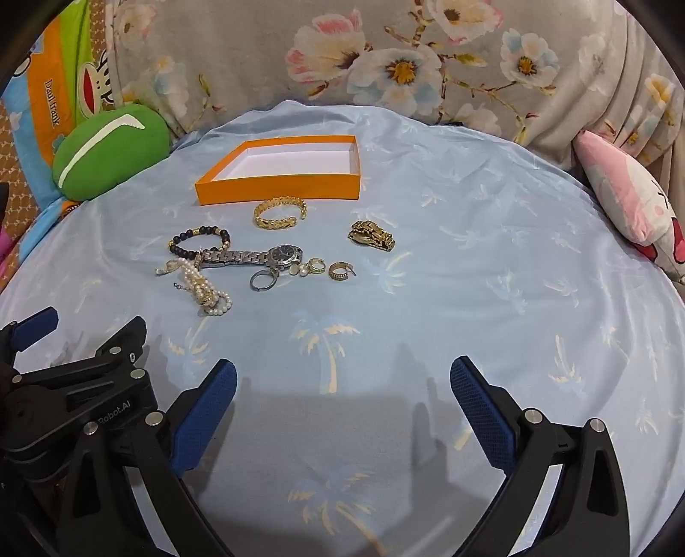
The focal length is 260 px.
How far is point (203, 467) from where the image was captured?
10.0cm

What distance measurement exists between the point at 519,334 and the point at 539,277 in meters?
0.091

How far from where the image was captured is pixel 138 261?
8.59 inches

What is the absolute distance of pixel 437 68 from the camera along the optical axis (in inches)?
16.30

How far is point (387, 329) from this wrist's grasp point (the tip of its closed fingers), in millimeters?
49

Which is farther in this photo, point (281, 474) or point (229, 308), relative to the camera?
point (229, 308)

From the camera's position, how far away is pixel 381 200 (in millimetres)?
300

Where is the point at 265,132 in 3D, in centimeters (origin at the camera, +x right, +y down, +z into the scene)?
(-17.7, -34.9, 50.4)

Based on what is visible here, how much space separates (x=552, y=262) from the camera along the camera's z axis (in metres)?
0.231

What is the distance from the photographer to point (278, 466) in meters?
0.107

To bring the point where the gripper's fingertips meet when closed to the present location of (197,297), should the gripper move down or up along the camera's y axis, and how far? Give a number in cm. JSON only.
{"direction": "up", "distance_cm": 2.9}

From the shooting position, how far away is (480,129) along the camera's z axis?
521mm

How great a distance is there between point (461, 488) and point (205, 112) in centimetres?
82.1

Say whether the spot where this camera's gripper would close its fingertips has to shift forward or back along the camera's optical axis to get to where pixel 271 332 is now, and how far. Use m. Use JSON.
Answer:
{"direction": "forward", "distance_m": 0.036}

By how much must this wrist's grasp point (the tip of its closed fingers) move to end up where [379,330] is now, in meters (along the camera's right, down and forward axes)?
(0.022, -0.009, 0.039)

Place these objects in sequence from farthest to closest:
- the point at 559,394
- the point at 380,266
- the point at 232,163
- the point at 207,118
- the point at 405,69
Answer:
the point at 207,118 → the point at 405,69 → the point at 232,163 → the point at 380,266 → the point at 559,394

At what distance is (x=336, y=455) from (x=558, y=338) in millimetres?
188

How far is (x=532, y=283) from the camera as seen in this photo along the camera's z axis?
0.204 metres

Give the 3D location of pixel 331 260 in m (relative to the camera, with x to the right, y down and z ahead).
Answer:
(-0.011, -0.023, 0.219)

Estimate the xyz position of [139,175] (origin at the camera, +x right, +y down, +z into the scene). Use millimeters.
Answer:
(-452, -248, 417)

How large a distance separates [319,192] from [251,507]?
30.1cm

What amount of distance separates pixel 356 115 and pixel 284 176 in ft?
1.052

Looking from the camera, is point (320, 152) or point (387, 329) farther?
point (320, 152)

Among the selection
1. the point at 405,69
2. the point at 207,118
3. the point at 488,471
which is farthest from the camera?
the point at 207,118

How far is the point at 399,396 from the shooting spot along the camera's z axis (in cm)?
13.6

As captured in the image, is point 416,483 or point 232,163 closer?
point 416,483

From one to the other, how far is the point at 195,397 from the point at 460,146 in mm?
553
